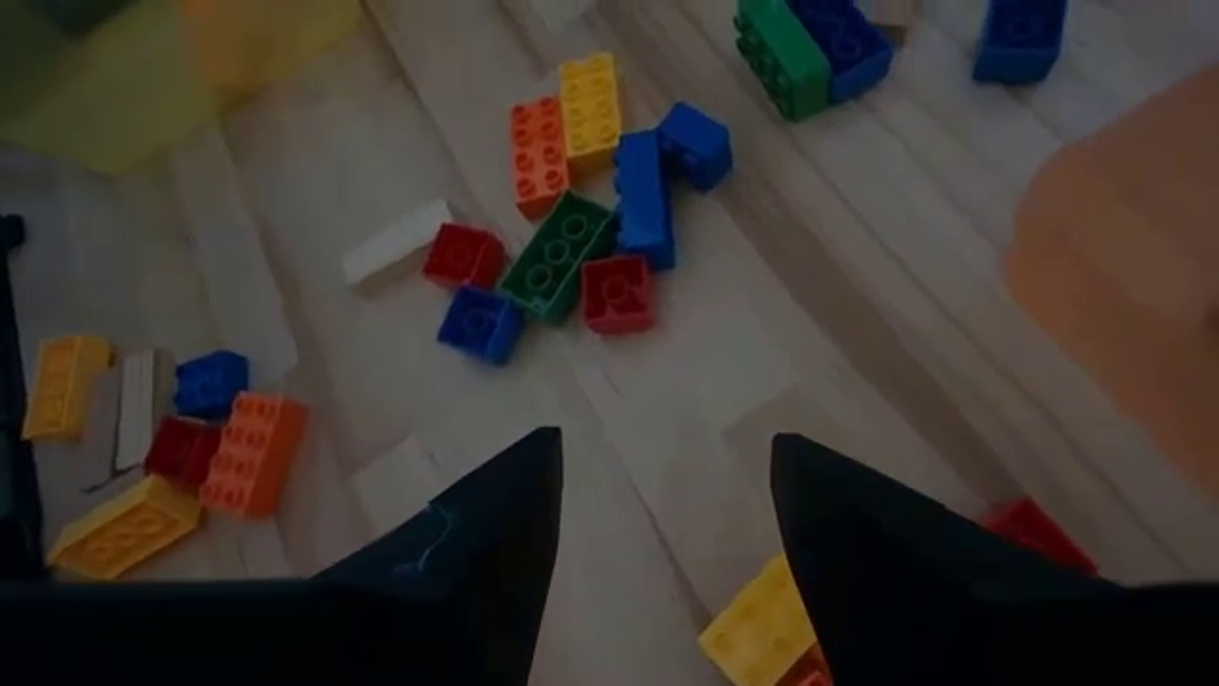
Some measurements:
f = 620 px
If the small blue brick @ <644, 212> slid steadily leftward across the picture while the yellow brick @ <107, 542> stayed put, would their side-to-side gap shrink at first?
Yes.
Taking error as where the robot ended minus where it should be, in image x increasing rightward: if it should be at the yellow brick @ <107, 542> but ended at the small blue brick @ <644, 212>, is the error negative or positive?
Positive.
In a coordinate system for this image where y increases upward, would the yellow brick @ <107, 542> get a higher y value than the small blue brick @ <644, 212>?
No.
